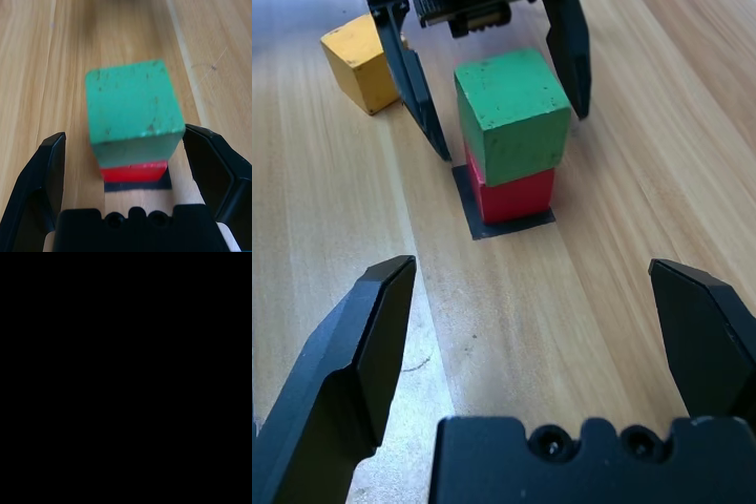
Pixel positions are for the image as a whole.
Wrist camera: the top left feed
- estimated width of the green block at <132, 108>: 39 mm
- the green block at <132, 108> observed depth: 90 mm
